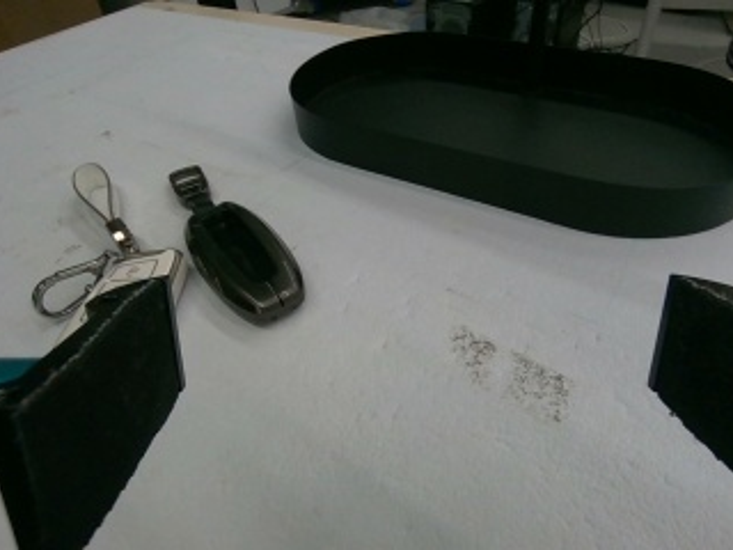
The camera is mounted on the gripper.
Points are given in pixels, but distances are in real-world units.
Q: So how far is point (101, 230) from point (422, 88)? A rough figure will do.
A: 251 mm
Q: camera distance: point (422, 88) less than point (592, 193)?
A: No
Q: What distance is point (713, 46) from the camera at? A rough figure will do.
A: 1926 mm
